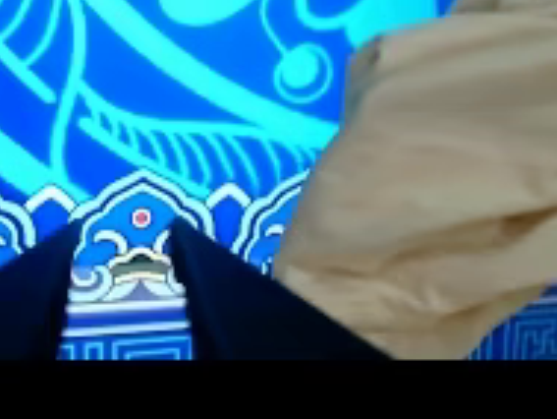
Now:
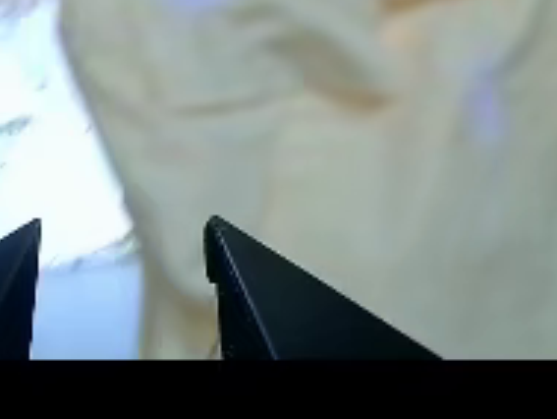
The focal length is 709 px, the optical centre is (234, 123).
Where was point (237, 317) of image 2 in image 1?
on the gripper
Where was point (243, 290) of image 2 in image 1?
on the gripper
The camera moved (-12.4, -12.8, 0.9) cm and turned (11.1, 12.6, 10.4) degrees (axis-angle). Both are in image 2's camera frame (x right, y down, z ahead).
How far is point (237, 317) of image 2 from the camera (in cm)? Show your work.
In image 1: it moves with the camera, so can't triangulate
Depth by eye ≈ 13.6 cm
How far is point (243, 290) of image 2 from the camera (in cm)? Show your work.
In image 1: it moves with the camera, so can't triangulate
Depth by eye ≈ 12.9 cm
